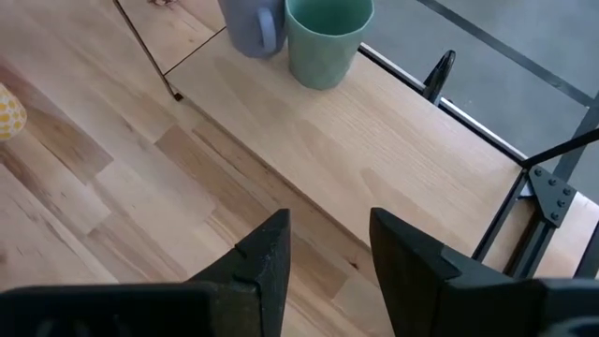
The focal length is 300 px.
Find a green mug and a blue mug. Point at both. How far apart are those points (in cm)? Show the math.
Green mug: at (328, 22), depth ~ 33.4 cm
Blue mug: at (255, 17), depth ~ 31.2 cm
Offset in the image plane ~ 7.7 cm
Depth offset = 33.4 - 31.2 = 2.2 cm
Straight-line distance = sqrt(offset in the image plane**2 + depth offset**2) = sqrt(7.7**2 + 2.2**2) = 8.0 cm
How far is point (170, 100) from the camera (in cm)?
40.8
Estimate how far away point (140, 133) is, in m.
0.387
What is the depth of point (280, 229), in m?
0.085
